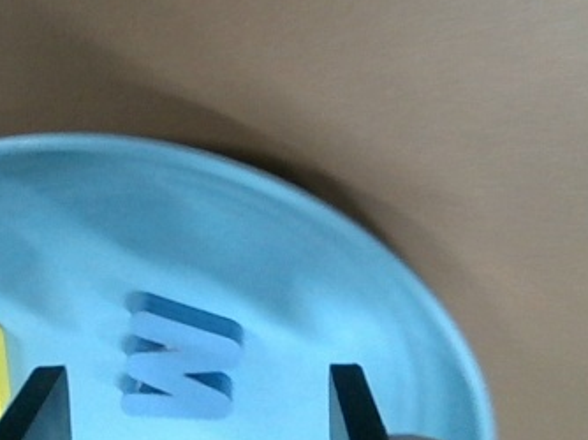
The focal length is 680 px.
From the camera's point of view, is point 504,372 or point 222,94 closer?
point 222,94

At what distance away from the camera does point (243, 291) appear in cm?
18.3

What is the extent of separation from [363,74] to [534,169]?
0.154 ft

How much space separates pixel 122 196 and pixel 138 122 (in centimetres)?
2.0

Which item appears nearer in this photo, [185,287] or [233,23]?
[233,23]

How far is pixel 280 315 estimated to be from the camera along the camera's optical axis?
0.187 m

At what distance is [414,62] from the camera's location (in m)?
0.151

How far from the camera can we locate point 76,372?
0.658 ft

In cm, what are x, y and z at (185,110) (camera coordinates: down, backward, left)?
(-2.6, -15.8, 2.6)

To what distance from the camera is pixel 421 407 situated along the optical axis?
0.638 feet

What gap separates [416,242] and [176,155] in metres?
0.069

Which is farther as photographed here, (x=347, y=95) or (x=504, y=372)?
(x=504, y=372)

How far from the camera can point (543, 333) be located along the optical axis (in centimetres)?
18.9

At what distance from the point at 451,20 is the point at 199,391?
0.121m

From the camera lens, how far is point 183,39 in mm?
149

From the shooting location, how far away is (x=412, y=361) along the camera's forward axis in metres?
0.187

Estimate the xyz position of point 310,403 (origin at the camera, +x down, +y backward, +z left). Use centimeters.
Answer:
(5.2, -20.3, -0.4)
